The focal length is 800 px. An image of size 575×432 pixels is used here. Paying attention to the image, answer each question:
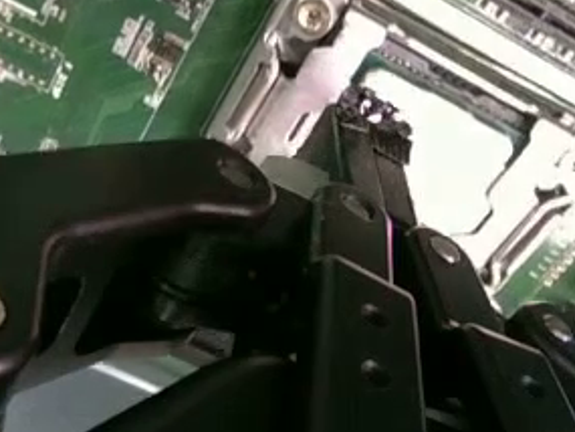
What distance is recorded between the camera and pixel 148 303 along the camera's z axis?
4.21 inches

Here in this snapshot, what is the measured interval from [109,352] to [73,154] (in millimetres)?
27

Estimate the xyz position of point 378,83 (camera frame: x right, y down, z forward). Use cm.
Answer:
(1.9, -2.8, 17.1)

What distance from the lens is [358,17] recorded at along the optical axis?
163mm

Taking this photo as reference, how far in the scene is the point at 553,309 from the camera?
128 millimetres

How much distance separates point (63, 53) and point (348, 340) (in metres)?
0.119

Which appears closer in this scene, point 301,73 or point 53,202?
point 53,202

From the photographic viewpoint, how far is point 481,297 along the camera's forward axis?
0.395ft

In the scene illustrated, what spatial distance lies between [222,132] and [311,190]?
5.4 centimetres

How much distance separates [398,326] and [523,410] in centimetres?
1.7

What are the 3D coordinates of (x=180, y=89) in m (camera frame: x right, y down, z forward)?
(-0.024, -0.029, 0.182)

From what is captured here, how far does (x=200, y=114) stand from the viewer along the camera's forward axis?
185 millimetres

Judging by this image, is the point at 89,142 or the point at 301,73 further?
the point at 89,142

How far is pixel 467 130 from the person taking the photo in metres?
0.175

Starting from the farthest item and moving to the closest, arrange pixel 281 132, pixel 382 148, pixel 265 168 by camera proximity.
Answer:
pixel 281 132 > pixel 382 148 > pixel 265 168

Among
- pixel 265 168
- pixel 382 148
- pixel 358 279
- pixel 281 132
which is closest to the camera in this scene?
pixel 358 279

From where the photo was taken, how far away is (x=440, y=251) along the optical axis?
0.131 metres

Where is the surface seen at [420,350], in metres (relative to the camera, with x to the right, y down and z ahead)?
(0.018, 0.018, 0.108)

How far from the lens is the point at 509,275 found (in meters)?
0.199

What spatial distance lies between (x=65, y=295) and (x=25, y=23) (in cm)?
10.3

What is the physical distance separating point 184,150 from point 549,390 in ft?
0.188

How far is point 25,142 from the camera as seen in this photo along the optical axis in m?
0.193

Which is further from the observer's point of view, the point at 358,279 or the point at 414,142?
the point at 414,142
